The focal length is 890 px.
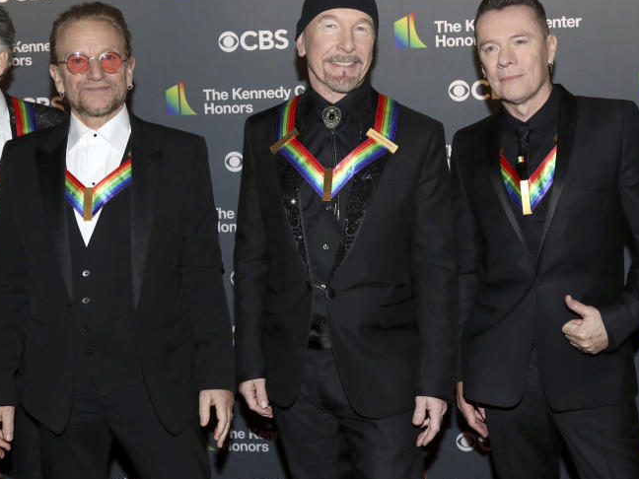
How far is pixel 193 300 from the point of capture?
8.74 feet

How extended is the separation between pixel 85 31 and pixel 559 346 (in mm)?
1671

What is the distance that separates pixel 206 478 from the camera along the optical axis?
2604mm

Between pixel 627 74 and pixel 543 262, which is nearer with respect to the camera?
pixel 543 262

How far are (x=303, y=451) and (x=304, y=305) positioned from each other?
0.45 metres

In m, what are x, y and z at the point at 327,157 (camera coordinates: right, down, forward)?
(0.02, -0.25, 2.67)

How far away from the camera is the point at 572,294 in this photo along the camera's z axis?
8.64 ft

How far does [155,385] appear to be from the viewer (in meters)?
2.50

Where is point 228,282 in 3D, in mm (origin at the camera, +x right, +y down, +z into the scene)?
(-426, 200, 4115)

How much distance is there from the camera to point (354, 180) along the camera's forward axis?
2.63 m

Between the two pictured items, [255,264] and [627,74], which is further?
[627,74]

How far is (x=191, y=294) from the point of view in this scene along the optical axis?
2.66 metres

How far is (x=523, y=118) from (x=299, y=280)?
2.77ft

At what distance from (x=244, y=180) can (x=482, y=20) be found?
2.87 ft

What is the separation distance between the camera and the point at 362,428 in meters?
2.61

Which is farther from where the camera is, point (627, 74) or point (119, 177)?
point (627, 74)

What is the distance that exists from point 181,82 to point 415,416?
2.06 m

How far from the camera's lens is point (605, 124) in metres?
2.65

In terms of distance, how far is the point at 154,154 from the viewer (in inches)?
103

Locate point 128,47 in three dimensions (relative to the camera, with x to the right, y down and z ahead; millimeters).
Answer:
(-576, -579, 2673)

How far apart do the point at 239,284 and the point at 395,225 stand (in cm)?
53
